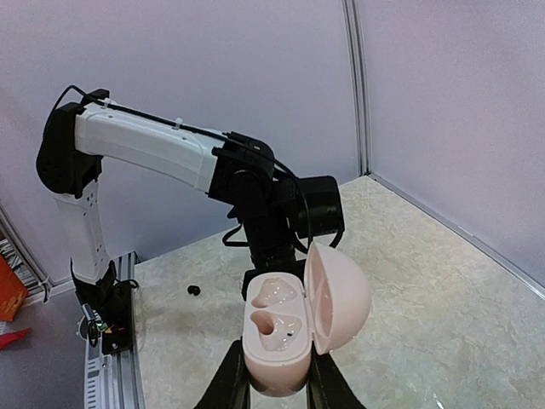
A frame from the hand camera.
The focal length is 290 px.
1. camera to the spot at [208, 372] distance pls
roughly 411 millimeters
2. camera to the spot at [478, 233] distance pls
roughly 542 millimeters
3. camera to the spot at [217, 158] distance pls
roughly 300 millimeters
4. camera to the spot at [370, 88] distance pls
roughly 729 millimeters
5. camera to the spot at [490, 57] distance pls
roughly 370 millimeters
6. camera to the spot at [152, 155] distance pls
roughly 303 millimeters
